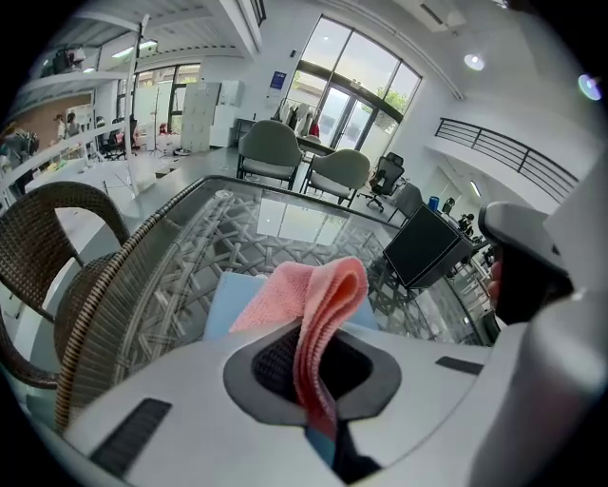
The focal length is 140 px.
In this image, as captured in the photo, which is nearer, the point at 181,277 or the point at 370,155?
the point at 181,277

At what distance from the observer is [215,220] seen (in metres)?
0.188

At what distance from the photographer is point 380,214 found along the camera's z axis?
9.049 ft

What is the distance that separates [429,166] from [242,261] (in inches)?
263.14

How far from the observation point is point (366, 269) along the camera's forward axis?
228 millimetres

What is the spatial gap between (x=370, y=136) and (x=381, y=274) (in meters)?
5.261

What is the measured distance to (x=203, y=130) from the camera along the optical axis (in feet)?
8.438

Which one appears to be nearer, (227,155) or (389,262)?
(389,262)

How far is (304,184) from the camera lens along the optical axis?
53.66 inches

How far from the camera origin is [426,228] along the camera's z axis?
0.607 feet

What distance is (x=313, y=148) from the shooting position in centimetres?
131.3

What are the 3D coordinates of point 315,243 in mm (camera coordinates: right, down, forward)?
(14, -3, 230)

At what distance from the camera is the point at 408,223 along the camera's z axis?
21.7 centimetres

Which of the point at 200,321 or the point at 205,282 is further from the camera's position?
the point at 205,282

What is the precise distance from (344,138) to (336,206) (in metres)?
4.898

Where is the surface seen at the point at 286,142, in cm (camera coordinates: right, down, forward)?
(-13.2, -66.7, 80.3)

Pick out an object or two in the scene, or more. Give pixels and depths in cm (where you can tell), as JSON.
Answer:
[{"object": "notebook", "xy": [232, 294], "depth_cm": 10.5}, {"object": "cloth", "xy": [317, 294]}]

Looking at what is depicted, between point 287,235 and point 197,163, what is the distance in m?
3.042
